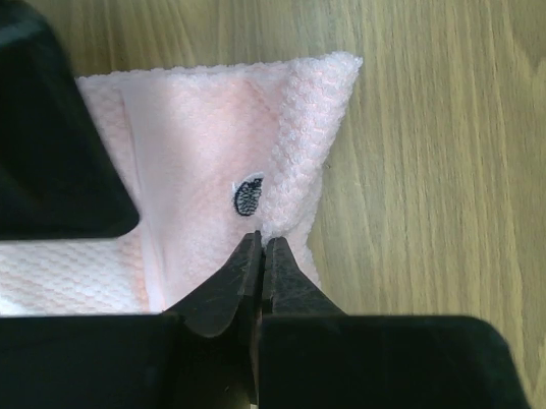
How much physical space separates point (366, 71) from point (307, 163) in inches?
3.07

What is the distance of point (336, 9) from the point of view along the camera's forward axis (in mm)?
190

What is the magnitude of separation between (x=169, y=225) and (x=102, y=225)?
63mm

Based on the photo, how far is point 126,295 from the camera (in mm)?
196

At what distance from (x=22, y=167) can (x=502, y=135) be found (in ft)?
0.712

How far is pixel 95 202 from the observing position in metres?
0.122

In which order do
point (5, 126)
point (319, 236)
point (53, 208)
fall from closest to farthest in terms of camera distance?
point (5, 126)
point (53, 208)
point (319, 236)

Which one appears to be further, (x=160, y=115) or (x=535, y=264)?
(x=535, y=264)

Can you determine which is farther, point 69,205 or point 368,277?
point 368,277

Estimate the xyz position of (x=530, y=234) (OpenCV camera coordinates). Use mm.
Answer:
(145, 17, 220)

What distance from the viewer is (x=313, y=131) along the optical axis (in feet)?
0.482

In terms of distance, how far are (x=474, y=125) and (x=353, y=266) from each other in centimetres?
9.8

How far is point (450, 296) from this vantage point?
0.727ft

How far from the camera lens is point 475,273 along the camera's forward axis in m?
0.221

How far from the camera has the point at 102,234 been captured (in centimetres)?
13.1

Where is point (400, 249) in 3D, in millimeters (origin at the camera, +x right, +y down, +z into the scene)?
(69, 24, 214)

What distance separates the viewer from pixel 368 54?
7.66 inches

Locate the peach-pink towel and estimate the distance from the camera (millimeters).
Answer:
[198,141], 184 millimeters
